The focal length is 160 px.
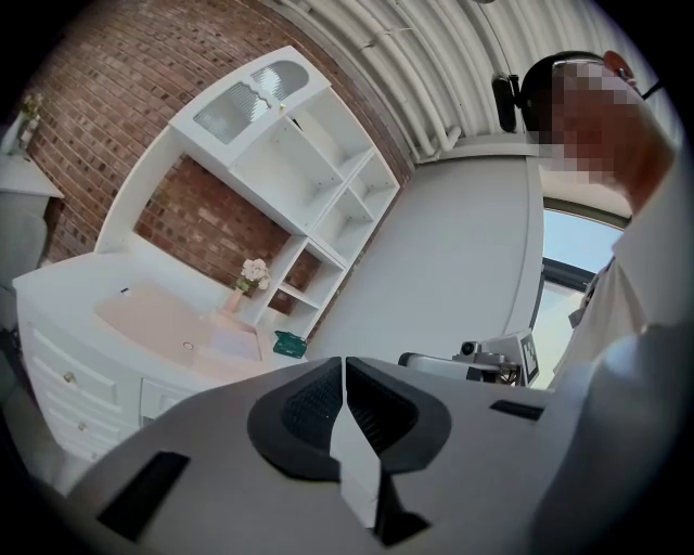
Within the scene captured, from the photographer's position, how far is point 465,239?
2.958ft

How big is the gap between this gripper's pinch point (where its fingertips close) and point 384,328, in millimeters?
932

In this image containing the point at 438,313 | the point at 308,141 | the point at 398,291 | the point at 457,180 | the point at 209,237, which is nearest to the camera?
the point at 308,141

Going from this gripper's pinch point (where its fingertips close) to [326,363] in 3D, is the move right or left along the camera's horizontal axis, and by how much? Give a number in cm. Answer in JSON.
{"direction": "left", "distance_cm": 2.0}

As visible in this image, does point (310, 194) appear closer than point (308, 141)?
No

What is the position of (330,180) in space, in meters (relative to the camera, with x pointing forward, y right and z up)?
(0.767, -0.077, 0.498)

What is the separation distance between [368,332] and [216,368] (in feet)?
2.78

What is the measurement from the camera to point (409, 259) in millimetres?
1089

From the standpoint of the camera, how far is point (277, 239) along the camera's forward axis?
902 mm

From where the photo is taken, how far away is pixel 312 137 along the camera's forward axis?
2.547 ft

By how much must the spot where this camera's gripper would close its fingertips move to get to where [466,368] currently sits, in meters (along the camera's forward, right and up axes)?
(0.011, 0.106, -0.032)

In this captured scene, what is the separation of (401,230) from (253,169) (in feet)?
3.59

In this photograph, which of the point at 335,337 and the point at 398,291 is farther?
the point at 335,337

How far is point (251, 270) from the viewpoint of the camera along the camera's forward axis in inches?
25.07

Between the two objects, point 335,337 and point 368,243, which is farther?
point 368,243

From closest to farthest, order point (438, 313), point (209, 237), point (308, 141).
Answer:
point (308, 141), point (209, 237), point (438, 313)

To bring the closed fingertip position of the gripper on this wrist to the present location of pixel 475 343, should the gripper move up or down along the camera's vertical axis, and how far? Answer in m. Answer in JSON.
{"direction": "down", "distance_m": 0.034}

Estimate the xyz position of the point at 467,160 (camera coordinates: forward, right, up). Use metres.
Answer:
(1.151, 1.177, 1.118)

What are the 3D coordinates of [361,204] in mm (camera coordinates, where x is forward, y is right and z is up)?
(830, 88, 391)

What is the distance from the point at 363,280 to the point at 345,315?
0.30 metres

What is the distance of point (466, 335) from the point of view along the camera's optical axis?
0.69 metres

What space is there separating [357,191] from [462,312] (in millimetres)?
1012

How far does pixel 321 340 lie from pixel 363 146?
4.400ft

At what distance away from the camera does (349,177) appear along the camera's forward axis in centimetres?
73.6

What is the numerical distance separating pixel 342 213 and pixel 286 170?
425mm

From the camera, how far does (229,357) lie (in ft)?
1.38

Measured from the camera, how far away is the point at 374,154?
0.80 meters
